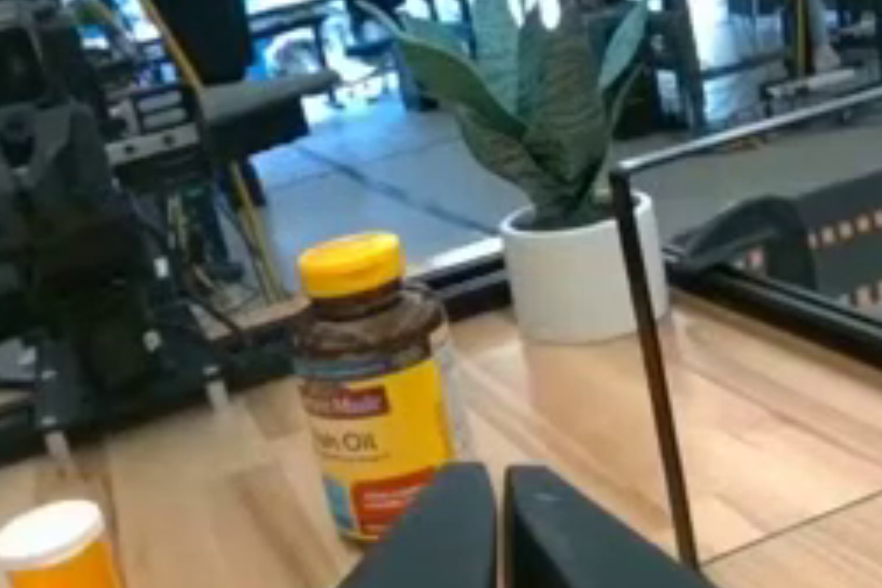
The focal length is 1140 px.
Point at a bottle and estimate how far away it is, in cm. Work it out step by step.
Pixel: (372, 334)
Endpoints: (302, 401), (452, 368)
Span in pixels = √((452 − 302)² + (401 − 368)²) = 154 px
Physical span ≈ 6.8 cm
Distance from the camera = focal length × physical span ÷ span in pixels = 1140 × 6.8 ÷ 154 = 50.3 cm
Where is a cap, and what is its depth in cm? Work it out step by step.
Pixel: (355, 264)
Endpoints: (299, 275), (402, 255)
Span in pixels = √((402 − 299)² + (275 − 255)²) = 105 px
Physical span ≈ 4.5 cm
Distance from the camera = focal length × physical span ÷ span in pixels = 1140 × 4.5 ÷ 105 = 48.9 cm
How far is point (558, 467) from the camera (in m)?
0.561
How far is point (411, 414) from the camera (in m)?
0.490
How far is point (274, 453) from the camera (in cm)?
65.1
